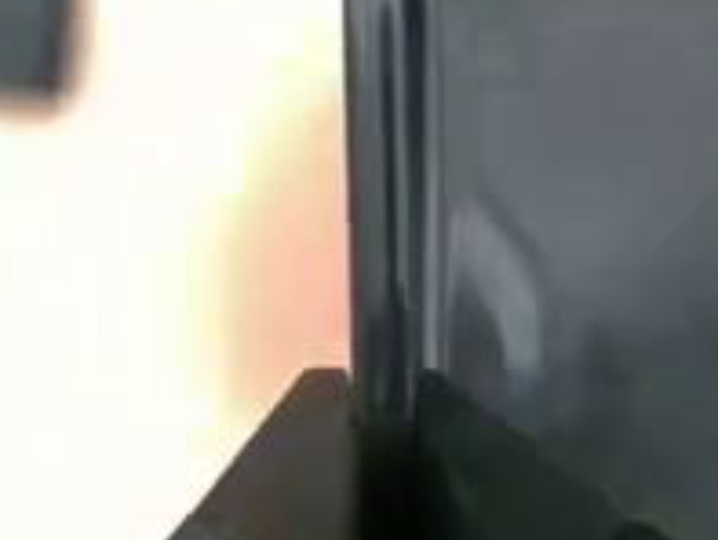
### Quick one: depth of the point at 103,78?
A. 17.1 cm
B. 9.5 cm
A

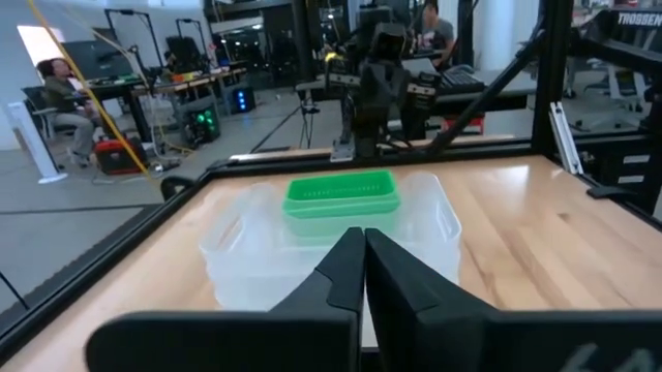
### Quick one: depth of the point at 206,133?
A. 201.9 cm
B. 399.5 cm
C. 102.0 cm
B

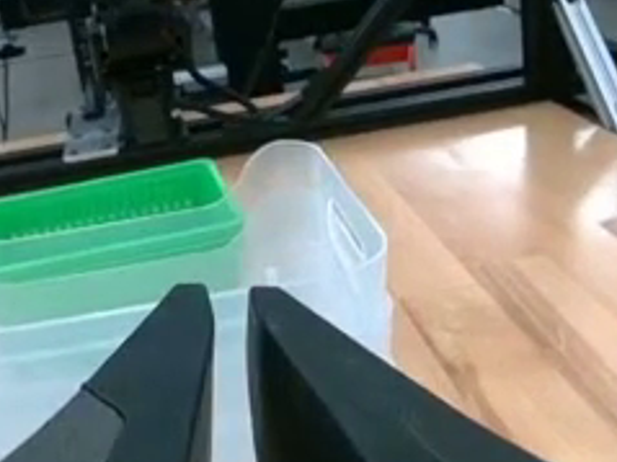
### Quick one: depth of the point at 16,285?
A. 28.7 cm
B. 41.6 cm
B

